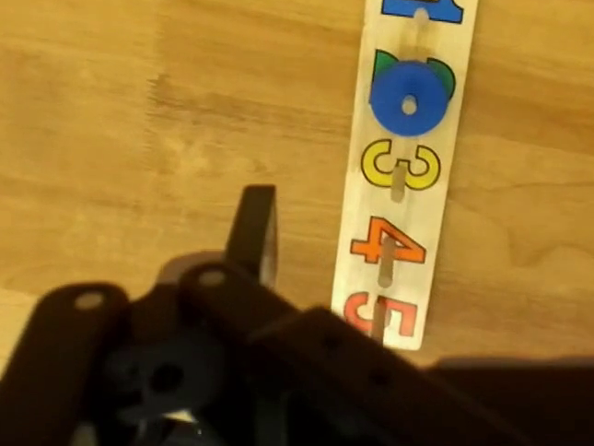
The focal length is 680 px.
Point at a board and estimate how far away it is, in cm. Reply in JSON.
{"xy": [411, 280], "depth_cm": 37.9}
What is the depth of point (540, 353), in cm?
38.9
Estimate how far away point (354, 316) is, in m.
0.39
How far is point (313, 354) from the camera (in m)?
0.09
